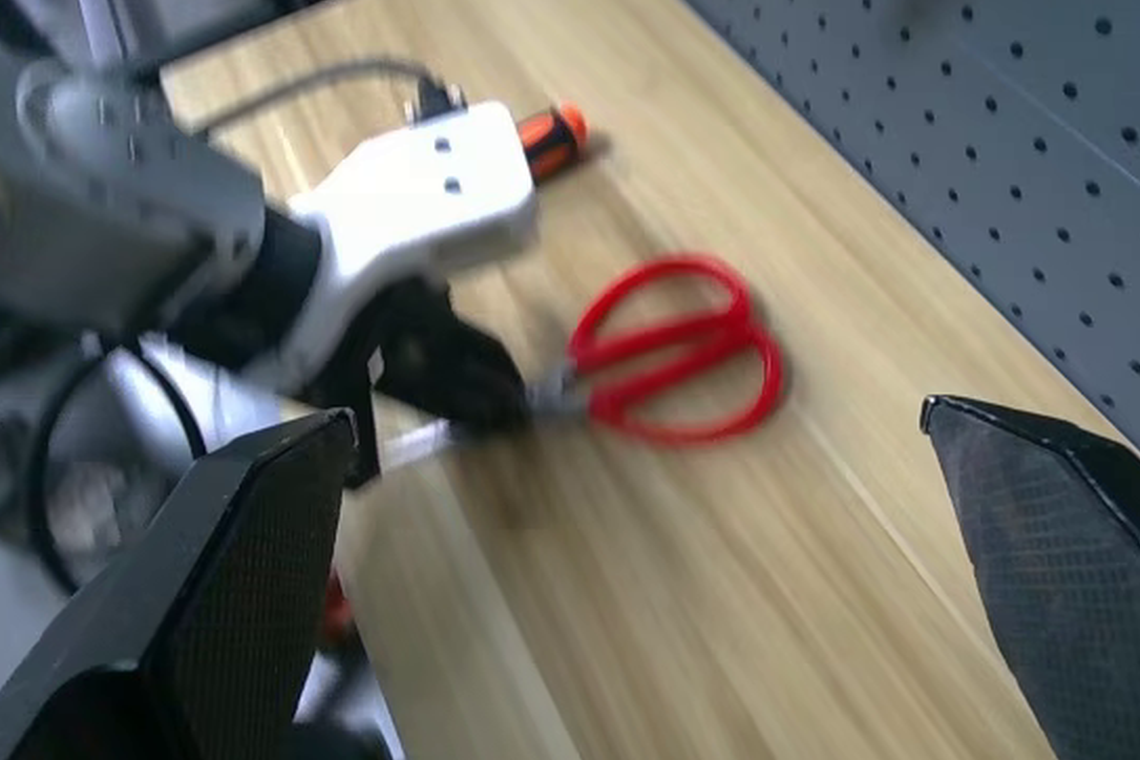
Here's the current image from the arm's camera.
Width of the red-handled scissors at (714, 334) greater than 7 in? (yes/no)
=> No.
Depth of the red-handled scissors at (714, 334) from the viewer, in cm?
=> 35.7 cm.
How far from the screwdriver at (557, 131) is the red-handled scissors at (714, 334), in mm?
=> 134 mm.
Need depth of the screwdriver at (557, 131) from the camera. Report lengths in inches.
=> 16.1 in.
